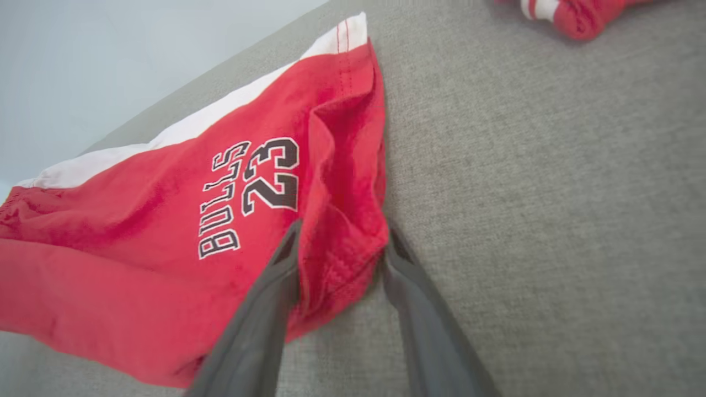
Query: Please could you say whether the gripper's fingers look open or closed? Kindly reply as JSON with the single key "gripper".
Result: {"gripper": "open"}
Query: Estimate the true distance between the spot at [357, 224] and the garment at [138, 220]. Use mm. Digits only.
Result: 149
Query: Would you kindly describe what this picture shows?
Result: A gripper's two fingers are at a red and white Bulls garment with the number 23, which lies on a grey surface, with another red and white item partly visible at the top edge.
Query: Give me the depth of the spot at [333, 224]. Use mm. Digits only.
Result: 107
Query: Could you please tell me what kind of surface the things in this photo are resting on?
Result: A grey, fabric-like surface
Query: which of the garment at [138, 220] and the spot at [571, 210] does the camera see from farther away
Result: garment at [138, 220]
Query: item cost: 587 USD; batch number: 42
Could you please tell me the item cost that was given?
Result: 587 USD
